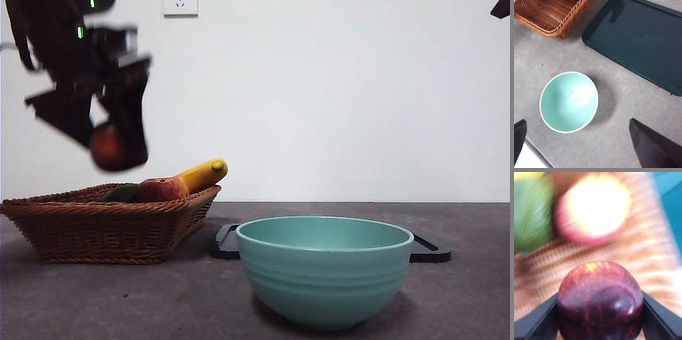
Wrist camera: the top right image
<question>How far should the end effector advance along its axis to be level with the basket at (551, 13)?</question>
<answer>about 40.9 centimeters</answer>
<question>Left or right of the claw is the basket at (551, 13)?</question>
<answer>left</answer>
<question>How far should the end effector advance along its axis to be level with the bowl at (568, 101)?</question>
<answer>about 23.0 centimeters</answer>
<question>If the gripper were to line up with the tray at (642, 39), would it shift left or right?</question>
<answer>right</answer>
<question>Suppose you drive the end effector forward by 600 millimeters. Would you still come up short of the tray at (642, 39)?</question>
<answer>no</answer>
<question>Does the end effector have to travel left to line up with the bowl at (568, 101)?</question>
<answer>yes</answer>
